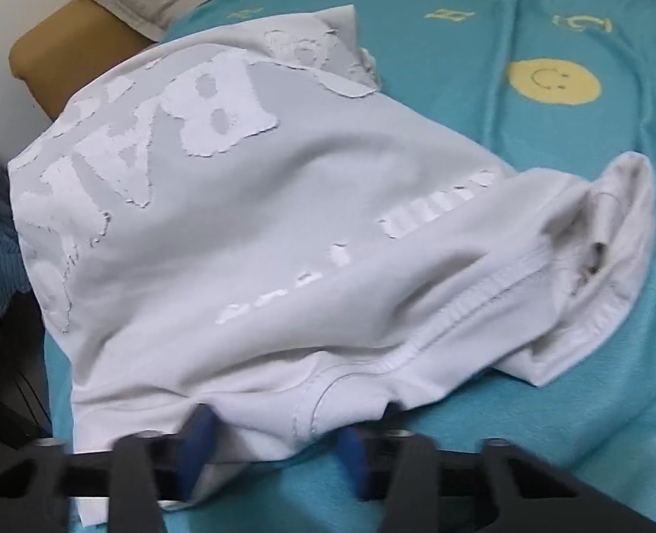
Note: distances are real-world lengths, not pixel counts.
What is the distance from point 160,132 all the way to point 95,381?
0.380ft

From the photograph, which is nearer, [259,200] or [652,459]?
[652,459]

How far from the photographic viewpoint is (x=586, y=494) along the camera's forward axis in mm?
69

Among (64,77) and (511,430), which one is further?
(64,77)

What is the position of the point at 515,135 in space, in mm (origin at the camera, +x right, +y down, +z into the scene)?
(105, -74, 230)

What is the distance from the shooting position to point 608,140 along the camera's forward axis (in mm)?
208

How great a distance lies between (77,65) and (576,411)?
3.325 feet

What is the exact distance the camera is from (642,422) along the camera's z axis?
0.112 meters

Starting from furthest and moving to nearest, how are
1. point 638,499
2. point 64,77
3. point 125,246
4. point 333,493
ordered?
point 64,77 → point 125,246 → point 333,493 → point 638,499

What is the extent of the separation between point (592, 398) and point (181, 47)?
257mm

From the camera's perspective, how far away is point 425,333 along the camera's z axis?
0.470 feet

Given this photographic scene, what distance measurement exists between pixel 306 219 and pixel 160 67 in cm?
12.0

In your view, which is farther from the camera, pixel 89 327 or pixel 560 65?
pixel 560 65

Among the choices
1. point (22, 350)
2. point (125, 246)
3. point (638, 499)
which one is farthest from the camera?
point (22, 350)

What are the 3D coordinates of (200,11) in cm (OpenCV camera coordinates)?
(-21.2, -46.3, 70.0)

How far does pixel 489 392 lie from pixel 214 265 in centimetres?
11.6

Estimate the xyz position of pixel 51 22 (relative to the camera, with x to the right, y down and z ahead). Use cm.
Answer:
(-57.7, -55.5, 75.7)

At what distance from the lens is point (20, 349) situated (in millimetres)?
915

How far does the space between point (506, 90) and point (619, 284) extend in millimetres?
175

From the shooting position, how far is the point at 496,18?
360mm

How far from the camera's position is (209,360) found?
14.6 centimetres

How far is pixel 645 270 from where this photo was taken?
0.138m

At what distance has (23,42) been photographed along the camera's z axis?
76.0 centimetres
